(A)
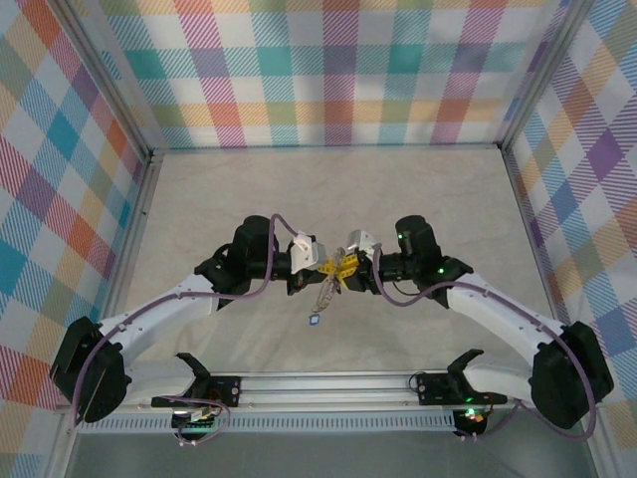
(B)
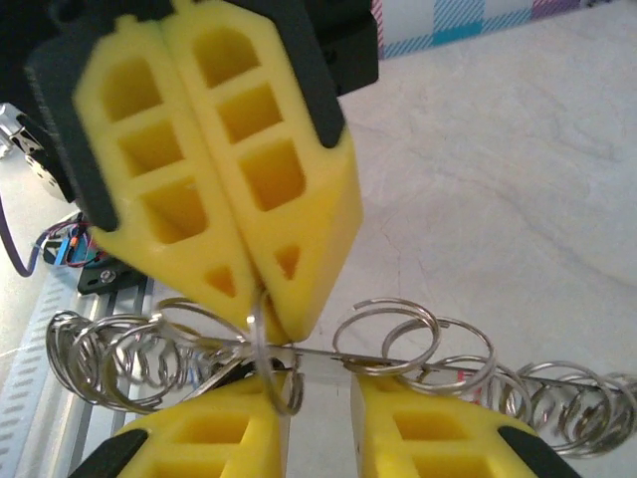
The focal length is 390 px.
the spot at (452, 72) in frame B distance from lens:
54.0cm
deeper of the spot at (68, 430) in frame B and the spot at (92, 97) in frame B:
the spot at (68, 430) in frame B
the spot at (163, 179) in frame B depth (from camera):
6.9cm
